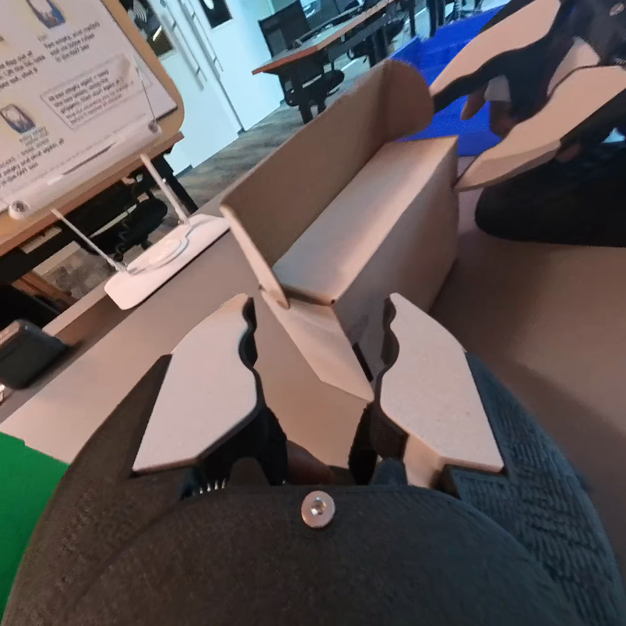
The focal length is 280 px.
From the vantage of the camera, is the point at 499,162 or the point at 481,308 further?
the point at 481,308

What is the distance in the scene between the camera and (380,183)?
0.173 metres

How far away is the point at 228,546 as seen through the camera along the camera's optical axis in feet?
0.147

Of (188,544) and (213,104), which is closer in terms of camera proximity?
(188,544)

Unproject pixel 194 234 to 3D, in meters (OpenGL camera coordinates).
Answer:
(-0.217, 0.143, -0.523)

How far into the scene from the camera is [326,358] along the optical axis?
179 millimetres

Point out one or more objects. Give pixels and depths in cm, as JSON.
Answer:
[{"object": "table", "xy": [551, 307], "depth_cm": 19.1}, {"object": "box", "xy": [377, 232], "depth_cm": 14.4}, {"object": "green bin", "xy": [19, 488], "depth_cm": 19.3}]

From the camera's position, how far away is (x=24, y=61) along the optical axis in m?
0.339

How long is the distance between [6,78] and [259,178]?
1.437 ft

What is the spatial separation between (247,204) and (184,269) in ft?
1.222

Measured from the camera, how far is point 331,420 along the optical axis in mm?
198

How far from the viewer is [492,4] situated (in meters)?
3.730

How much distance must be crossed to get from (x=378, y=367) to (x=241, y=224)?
11.4 centimetres

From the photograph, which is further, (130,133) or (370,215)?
(130,133)

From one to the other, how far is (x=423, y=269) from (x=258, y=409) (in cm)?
15.7

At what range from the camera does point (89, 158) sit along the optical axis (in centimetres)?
38.0

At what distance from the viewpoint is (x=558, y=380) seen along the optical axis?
16.1 centimetres

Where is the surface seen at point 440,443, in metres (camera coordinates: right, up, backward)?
(0.029, -0.030, -0.063)
